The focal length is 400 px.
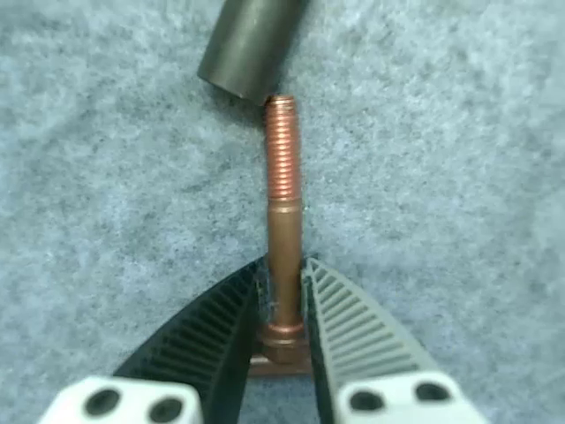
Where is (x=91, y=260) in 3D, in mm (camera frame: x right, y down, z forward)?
(-56, 14, 117)

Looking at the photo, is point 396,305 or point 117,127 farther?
point 396,305

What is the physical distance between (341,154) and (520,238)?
2.47 inches

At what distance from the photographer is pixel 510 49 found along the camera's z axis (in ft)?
0.35

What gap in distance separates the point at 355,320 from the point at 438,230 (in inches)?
1.75

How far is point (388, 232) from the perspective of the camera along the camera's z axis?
12.0 centimetres

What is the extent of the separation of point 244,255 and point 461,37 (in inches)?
3.33

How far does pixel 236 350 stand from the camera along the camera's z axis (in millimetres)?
97

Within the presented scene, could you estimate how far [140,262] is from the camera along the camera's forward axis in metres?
0.12

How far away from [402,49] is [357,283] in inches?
2.69

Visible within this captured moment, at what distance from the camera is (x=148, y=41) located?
10.1 centimetres

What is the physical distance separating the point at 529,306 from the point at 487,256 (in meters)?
0.02

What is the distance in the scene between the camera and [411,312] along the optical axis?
0.421ft

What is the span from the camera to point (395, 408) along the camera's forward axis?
6.7cm

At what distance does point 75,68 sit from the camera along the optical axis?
0.10m

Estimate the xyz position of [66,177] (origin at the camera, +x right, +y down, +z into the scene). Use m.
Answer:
(-0.059, -0.010, 0.109)

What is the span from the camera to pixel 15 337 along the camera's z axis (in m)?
0.12

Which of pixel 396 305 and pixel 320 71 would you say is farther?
pixel 396 305

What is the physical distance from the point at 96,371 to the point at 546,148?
153mm

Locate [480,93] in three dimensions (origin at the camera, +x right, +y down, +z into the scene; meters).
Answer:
(0.055, -0.033, 0.110)
